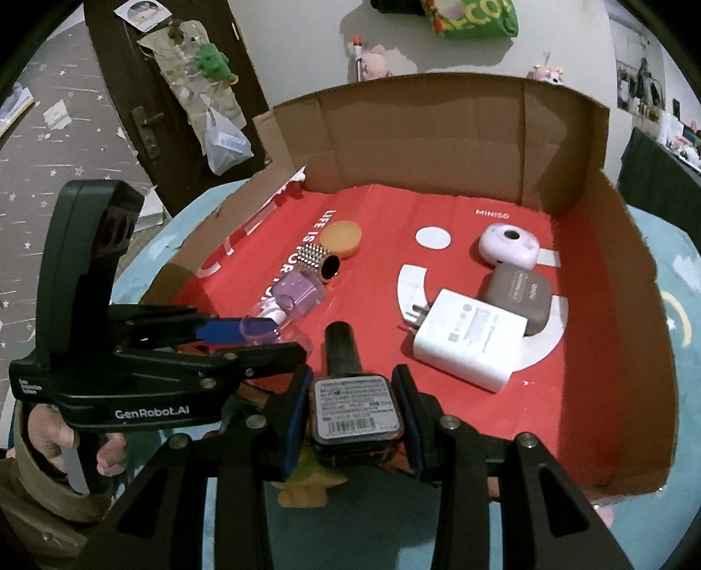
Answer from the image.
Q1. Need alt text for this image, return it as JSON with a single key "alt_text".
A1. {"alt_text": "Black gripper jaws holding a small dark bottle in front of an open cardboard box with a red interior and small items inside"}

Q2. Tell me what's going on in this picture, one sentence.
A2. A black gripper holds a small labelled bottle at the front of a cardboard box lined in red, with a white plug adapter and other small items inside, while a hand works a second gripper at the left.

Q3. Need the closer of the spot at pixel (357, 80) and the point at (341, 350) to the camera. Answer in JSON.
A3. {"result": "point at (341, 350)"}

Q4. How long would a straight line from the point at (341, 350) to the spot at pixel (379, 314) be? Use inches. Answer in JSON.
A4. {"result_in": 2.8}

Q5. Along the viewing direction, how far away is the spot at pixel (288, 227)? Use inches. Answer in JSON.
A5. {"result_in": 11.7}

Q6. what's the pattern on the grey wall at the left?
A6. Small white stars

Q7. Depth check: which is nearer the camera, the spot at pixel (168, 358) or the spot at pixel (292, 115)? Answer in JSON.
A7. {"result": "spot at pixel (168, 358)"}

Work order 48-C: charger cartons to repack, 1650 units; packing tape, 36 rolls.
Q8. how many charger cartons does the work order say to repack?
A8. The work order says to repack 1650 units.

